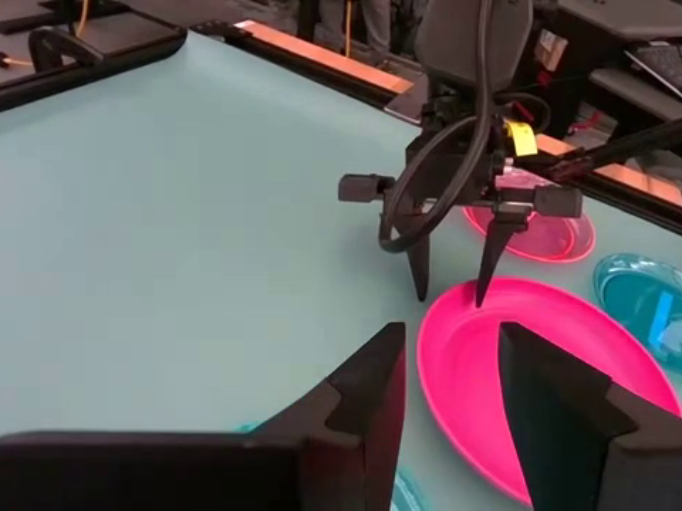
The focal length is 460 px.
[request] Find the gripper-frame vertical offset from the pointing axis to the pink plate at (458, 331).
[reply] Down 0.115 metres
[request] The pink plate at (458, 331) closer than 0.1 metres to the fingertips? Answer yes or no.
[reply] No
